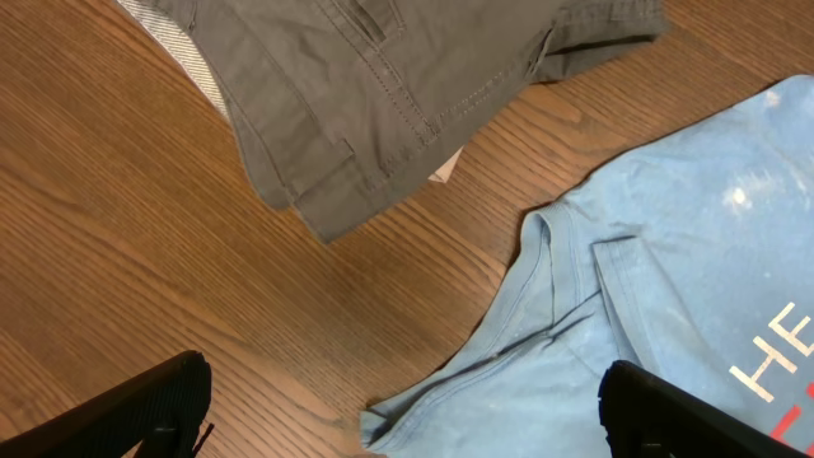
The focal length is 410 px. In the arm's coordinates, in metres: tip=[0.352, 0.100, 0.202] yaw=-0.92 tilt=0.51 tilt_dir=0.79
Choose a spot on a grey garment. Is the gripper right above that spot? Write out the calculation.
Grey garment: pixel (365, 82)
Going straight down, the gripper lands at: (428, 291)
Gap right in the image ≈ -0.036 m
Gap up in the image ≈ 0.126 m
Image right, in the arm's axes = (cos(yaw), sin(yaw)) = (cos(-0.92), sin(-0.92)) = (0.606, -0.796)
Image up, in the arm's axes = (-sin(yaw), cos(yaw)) = (0.796, 0.606)
Move = gap right · image right + gap up · image up = -0.036 · (0.606, -0.796) + 0.126 · (0.796, 0.606) = (0.078, 0.105) m
New position = tip + move = (0.352, 0.100) + (0.078, 0.105) = (0.430, 0.205) m
Length of the move = √(0.078² + 0.105²) = 0.131 m
Lined up (within 0.02 m)? 0.131 ≥ 0.02, so no
